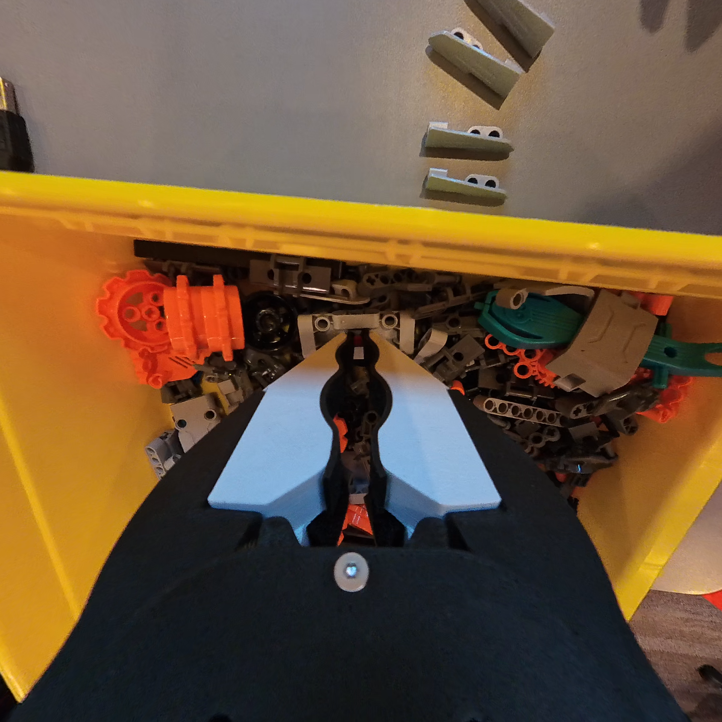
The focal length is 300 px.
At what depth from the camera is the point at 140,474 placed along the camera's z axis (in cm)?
17.8

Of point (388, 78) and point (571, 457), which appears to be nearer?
point (388, 78)

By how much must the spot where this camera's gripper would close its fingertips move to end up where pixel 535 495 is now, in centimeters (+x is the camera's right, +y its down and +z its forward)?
(3.8, 4.3, -8.7)

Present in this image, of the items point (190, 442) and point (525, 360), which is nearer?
point (525, 360)

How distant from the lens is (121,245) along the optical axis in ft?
0.469

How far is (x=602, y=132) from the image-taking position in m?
0.131

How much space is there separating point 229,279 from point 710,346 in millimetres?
204

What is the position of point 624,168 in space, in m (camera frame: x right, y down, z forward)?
(0.117, -0.086, 0.135)

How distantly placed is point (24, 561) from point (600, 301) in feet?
0.853

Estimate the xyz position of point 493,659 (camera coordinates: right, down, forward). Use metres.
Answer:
(0.018, 0.041, 0.041)

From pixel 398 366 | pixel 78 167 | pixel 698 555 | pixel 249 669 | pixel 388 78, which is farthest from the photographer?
pixel 698 555

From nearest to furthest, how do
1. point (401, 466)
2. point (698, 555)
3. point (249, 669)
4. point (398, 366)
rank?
1. point (249, 669)
2. point (401, 466)
3. point (398, 366)
4. point (698, 555)

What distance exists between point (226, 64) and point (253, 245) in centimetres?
10.6

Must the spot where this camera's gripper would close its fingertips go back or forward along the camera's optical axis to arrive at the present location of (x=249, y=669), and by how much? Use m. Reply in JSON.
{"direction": "back", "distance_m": 0.112}

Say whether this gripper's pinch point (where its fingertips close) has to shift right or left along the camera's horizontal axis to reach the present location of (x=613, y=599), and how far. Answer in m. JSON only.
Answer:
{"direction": "right", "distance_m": 0.042}

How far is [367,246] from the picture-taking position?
3.24 inches

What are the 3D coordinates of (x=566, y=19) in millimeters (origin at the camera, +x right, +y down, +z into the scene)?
(81, -135, 119)

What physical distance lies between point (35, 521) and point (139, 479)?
0.172 ft

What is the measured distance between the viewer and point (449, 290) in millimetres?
133

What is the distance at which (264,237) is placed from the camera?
0.084 m

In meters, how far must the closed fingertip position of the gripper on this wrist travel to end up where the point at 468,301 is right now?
0.053

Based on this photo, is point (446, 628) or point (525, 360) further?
point (525, 360)

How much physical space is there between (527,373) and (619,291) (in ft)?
0.166

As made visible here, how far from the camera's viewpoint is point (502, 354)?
141mm

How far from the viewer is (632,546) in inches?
5.96

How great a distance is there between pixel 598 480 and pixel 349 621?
190 mm

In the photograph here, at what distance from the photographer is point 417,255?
3.28 inches
